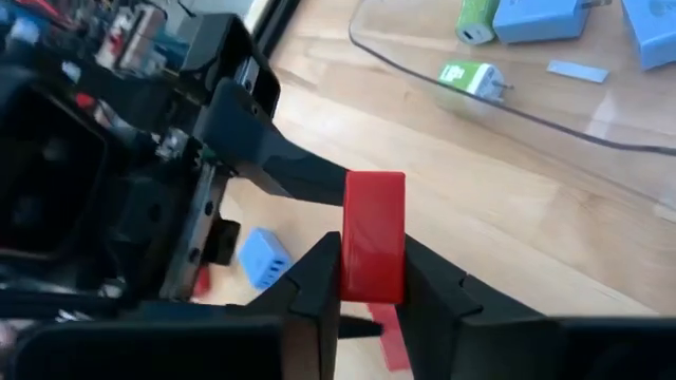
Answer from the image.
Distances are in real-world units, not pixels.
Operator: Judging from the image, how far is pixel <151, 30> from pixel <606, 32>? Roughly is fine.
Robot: 1.77m
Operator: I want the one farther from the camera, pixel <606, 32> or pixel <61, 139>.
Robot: pixel <606, 32>
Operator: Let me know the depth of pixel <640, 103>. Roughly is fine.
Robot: 0.21m
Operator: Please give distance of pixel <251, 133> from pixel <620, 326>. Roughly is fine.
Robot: 0.13m
